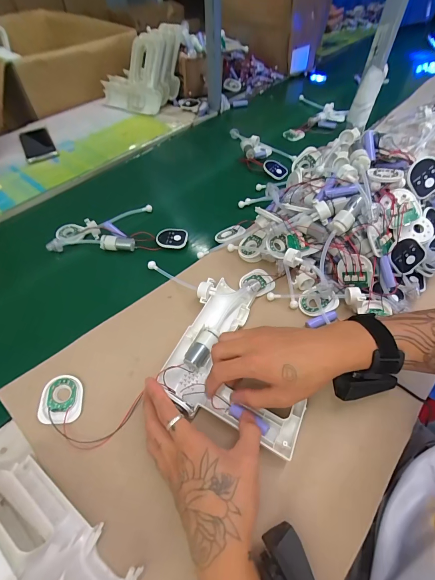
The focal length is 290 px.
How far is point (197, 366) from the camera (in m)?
0.38
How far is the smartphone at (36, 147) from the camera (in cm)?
76.3
